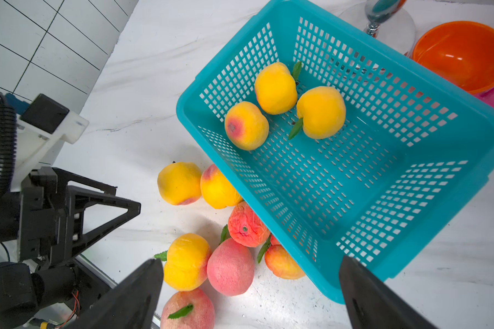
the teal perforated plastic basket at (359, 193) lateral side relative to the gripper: right
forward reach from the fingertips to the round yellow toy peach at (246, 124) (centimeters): 24
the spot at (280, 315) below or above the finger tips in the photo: below
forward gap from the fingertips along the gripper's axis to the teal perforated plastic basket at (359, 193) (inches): 7
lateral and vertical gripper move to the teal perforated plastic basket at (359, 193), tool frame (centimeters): 18 right / 9 down
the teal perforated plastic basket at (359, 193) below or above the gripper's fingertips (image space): above
